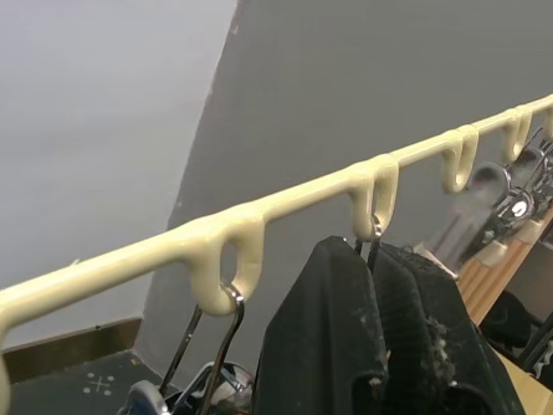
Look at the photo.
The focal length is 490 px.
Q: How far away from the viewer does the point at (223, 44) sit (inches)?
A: approx. 39.4 in
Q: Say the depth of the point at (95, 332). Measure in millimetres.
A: approx. 1028 mm
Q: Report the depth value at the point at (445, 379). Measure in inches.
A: approx. 2.4 in
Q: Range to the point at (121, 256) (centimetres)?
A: approx. 7.4 cm
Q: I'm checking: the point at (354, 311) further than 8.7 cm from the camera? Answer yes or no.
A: no
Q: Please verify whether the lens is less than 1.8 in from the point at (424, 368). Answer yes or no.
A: no
